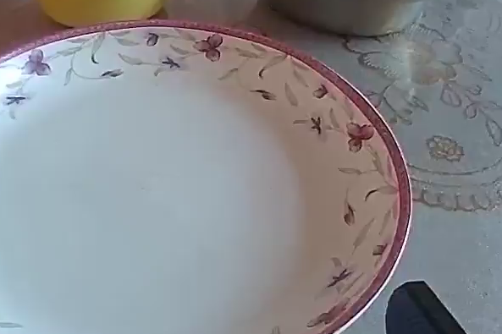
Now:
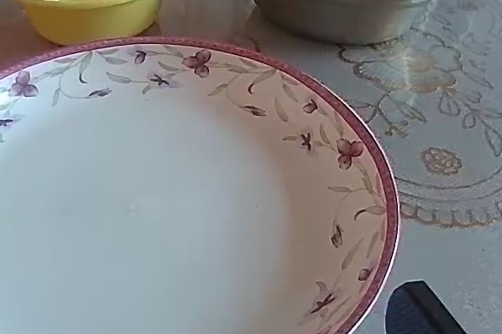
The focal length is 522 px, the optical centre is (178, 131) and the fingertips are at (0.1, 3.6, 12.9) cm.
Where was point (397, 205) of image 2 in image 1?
[409, 185]
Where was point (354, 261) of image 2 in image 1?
[367, 239]
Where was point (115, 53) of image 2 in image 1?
[127, 35]
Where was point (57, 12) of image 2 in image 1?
out of view
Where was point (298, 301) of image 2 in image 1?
[314, 276]
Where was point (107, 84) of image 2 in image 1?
[119, 65]
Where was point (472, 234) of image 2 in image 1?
[475, 218]
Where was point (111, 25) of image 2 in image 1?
[121, 9]
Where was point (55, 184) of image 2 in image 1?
[69, 161]
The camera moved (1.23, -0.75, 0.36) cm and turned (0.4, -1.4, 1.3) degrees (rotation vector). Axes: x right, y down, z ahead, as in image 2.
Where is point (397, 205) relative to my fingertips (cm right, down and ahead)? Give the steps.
In image 1: (409, 185)
Lens distortion: too large to triangulate
Depth by eye: about 18.1 cm
Right of the camera: about 8.2 cm
Down from the camera: about 2.7 cm
From the fingertips = (right, down, depth) - fingertips = (8.2, 2.7, 18.1) - (0.1, 3.6, 12.9) = (8.1, -0.9, 5.2) cm
Between the fingers? no
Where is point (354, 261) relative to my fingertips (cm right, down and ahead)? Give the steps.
In image 1: (367, 239)
Lens distortion: too large to triangulate
Depth by eye: about 17.9 cm
Right of the camera: about 6.4 cm
Down from the camera: about 4.8 cm
From the fingertips = (right, down, depth) - fingertips = (6.4, 4.8, 17.9) - (0.1, 3.6, 12.9) = (6.3, 1.2, 5.0) cm
Between the fingers? no
